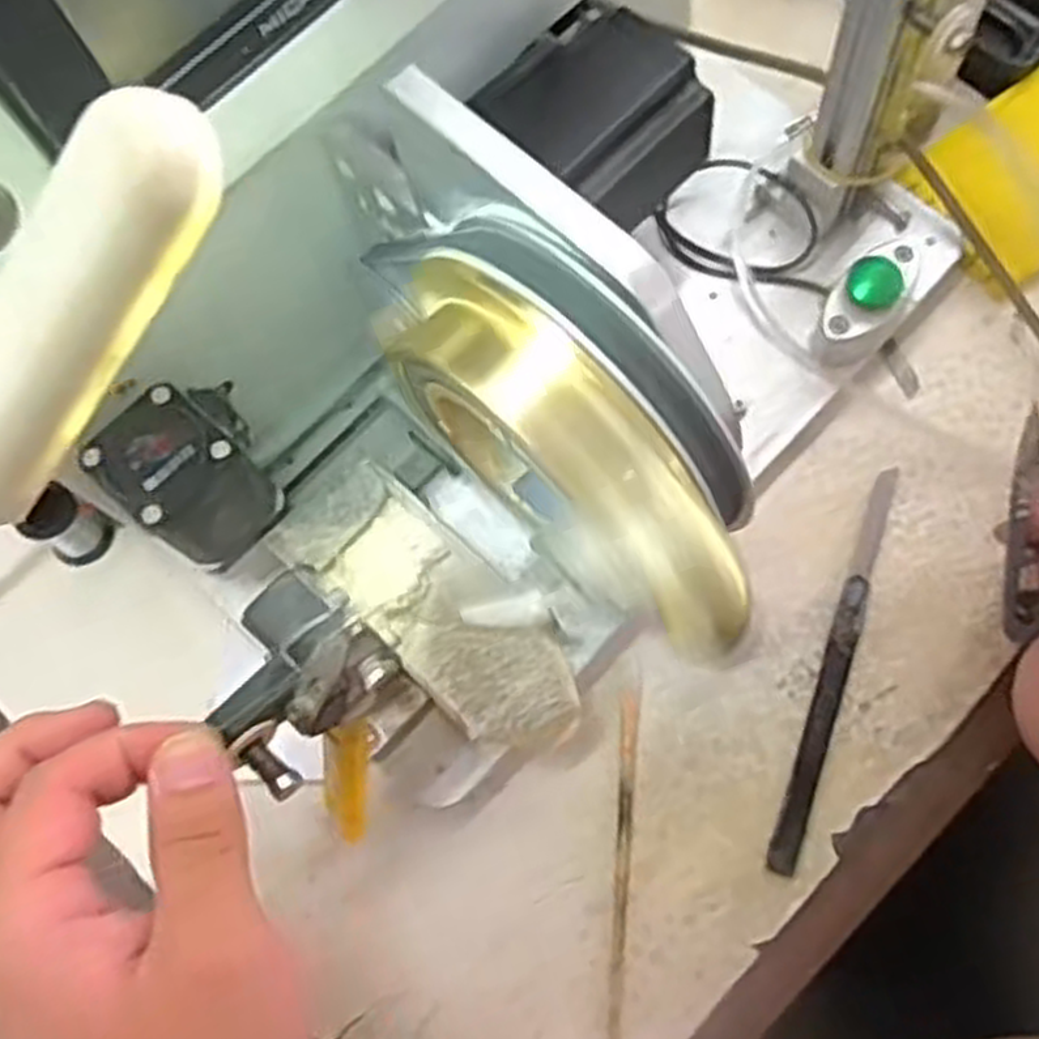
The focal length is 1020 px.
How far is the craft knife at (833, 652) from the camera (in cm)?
43.2
